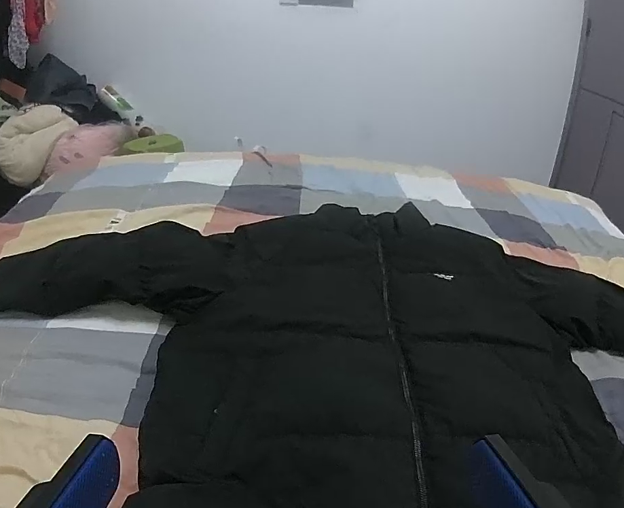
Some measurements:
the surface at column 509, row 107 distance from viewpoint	195.7 centimeters
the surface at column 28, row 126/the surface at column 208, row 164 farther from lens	the surface at column 28, row 126
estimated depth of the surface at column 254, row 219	87.2 centimeters
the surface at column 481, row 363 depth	48.6 centimeters
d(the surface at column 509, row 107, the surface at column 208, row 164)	165.0 centimeters
